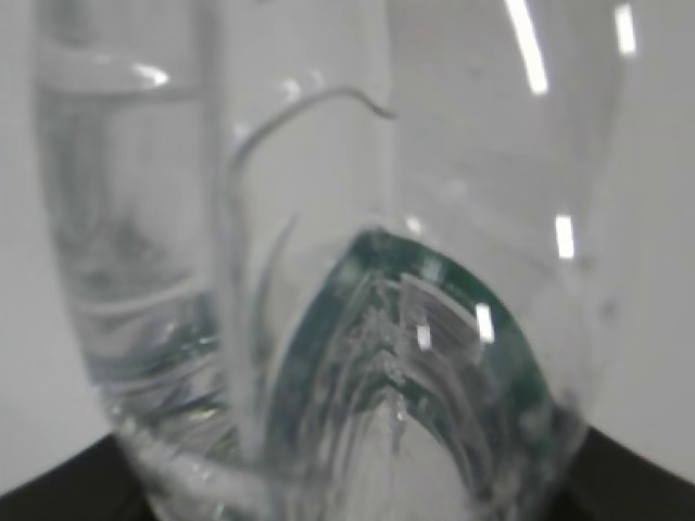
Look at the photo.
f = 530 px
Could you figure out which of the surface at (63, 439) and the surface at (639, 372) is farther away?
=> The surface at (63, 439).
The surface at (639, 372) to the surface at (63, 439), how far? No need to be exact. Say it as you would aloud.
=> Thirty-five centimetres.
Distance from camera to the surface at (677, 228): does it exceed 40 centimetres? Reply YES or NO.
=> NO.
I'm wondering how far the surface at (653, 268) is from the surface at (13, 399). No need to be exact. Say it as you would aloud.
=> Thirty-seven centimetres.
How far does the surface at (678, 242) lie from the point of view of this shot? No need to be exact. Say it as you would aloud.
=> Twenty-nine centimetres.
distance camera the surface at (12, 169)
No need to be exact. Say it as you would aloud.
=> Thirty centimetres.
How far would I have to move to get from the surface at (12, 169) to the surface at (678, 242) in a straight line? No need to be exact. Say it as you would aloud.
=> Thirty-seven centimetres.
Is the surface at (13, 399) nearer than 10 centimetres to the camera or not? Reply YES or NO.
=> NO.
